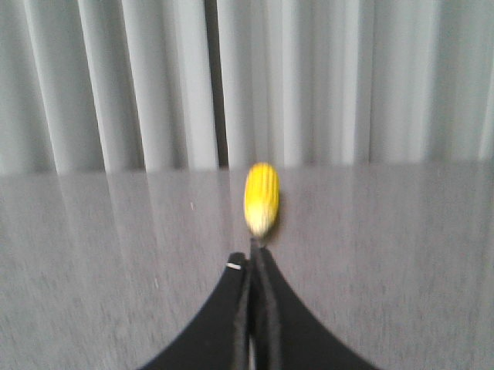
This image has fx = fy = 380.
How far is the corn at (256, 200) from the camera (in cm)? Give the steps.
True span ≈ 4.6 cm
Edge pixels: (244, 200), (279, 200)
Apparent span = 279 - 244 = 35 px
Distance from the camera = focal length · true span / apparent span = 380 · 4.6 / 35 = 49.9 cm
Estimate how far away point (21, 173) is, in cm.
82.2
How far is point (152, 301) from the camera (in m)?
0.360
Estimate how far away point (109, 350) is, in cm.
30.2
